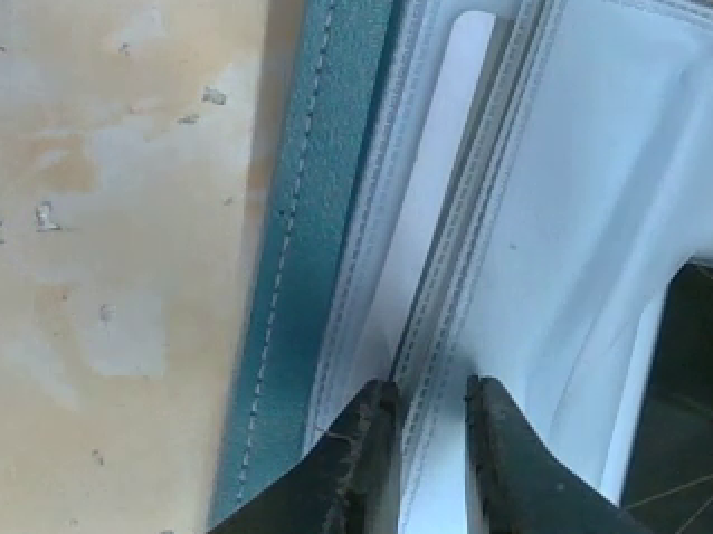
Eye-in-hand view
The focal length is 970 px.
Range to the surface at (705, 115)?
14.8 centimeters
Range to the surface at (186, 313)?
14.5 centimeters
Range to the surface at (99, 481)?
14.9 centimeters
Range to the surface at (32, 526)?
14.9 centimeters
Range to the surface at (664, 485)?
16.1 centimeters
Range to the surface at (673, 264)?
15.5 centimeters
